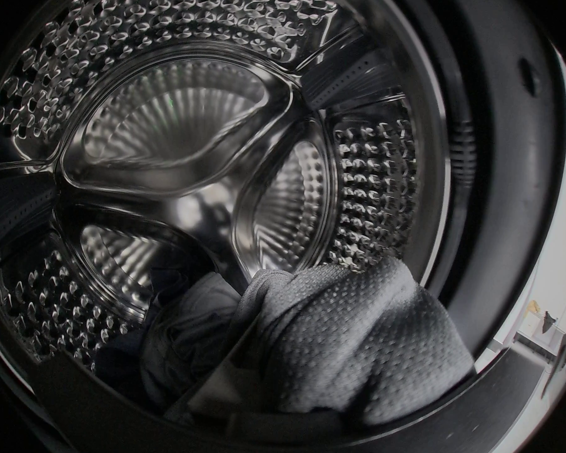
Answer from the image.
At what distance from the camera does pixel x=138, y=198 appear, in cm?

16.3

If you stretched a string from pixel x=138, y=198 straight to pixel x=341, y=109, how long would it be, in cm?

32.0

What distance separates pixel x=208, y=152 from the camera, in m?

0.182

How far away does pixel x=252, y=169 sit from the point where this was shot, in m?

0.219

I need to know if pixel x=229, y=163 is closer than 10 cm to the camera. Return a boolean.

false

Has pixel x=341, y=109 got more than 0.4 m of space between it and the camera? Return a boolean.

false

